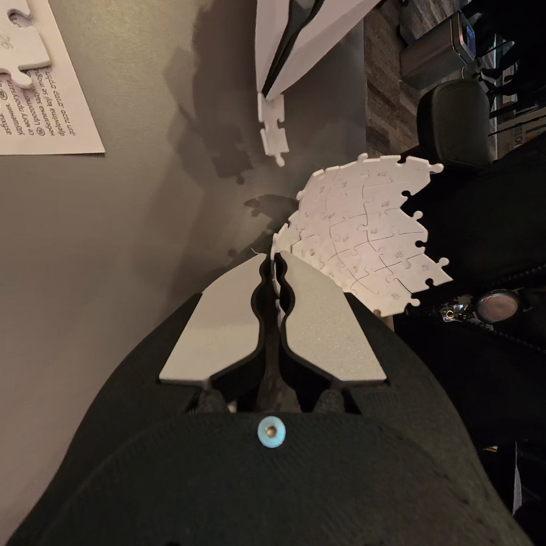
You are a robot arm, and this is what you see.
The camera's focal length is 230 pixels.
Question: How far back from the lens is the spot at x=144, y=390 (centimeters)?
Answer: About 6.0 cm

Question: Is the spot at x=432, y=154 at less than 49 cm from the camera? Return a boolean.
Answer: True

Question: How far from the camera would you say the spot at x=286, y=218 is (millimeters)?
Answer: About 171 mm

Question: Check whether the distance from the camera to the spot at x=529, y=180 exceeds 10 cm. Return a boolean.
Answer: True

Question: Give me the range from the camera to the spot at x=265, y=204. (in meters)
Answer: About 0.160 m

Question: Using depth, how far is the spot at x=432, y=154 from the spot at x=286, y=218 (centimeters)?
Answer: About 14.8 cm

